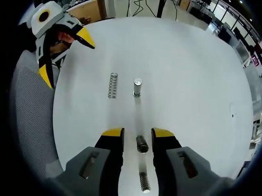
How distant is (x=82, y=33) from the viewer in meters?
0.106

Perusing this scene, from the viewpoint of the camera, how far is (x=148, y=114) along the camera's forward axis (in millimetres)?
170

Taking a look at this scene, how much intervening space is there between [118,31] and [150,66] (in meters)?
0.202

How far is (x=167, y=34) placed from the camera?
26.9cm

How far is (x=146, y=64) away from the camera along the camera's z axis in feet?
0.695

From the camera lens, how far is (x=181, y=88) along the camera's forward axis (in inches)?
7.59

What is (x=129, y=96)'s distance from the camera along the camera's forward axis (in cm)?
18.3

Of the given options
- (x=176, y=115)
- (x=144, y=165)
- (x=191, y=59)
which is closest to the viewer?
(x=144, y=165)

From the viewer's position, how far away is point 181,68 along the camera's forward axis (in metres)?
0.215

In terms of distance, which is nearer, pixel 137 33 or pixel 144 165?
pixel 144 165

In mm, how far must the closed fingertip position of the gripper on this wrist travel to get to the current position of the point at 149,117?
52

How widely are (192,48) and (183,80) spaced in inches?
7.14

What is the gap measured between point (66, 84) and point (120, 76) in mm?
158

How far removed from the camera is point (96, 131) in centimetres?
15.5

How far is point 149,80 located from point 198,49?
284 millimetres

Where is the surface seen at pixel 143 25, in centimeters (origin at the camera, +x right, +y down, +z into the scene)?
(3.6, -29.2, 28.5)

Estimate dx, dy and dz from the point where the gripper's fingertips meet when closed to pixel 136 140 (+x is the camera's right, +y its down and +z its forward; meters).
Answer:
(0.000, 0.025, 0.021)

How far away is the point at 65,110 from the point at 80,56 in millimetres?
175

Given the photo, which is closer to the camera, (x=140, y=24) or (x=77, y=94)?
(x=77, y=94)

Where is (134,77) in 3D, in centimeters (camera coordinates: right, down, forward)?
(-0.1, -3.8, 19.8)

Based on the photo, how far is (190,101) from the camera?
182 mm

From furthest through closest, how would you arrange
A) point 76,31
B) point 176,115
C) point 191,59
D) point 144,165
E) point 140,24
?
point 140,24, point 191,59, point 176,115, point 144,165, point 76,31

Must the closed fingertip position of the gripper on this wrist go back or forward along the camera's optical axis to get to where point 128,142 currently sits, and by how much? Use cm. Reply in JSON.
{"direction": "forward", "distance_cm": 2.4}

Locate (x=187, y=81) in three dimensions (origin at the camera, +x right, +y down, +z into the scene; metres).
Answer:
(0.143, -0.035, 0.201)

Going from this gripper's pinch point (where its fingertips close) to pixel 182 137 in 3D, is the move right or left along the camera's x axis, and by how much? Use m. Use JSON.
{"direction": "right", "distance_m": 0.100}

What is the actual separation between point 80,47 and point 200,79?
1.380 ft

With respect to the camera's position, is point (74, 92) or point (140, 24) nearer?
point (74, 92)
